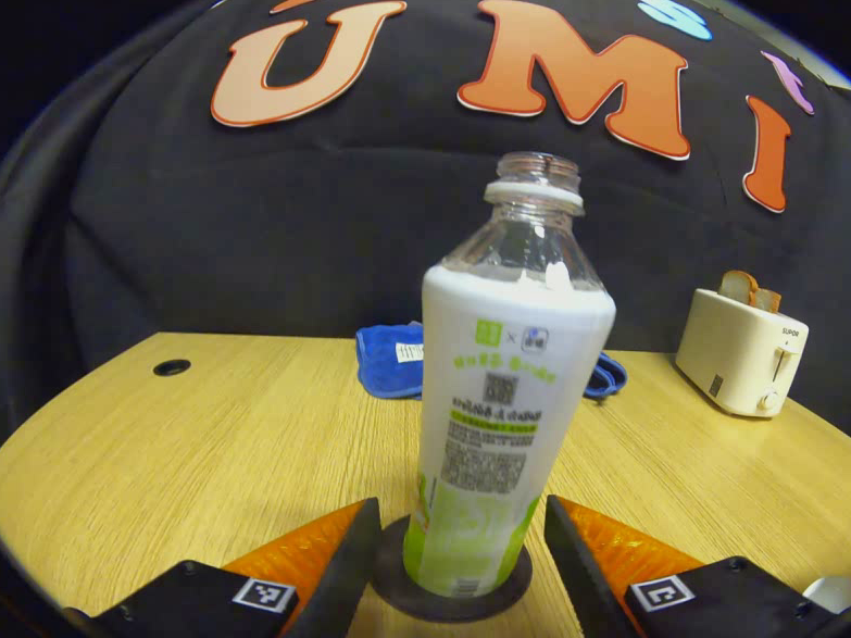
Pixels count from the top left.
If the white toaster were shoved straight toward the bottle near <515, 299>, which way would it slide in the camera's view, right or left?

left

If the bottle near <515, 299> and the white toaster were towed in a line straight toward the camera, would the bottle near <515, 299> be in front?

yes

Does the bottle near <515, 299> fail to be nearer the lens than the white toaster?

no

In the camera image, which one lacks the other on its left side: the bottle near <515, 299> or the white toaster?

the bottle

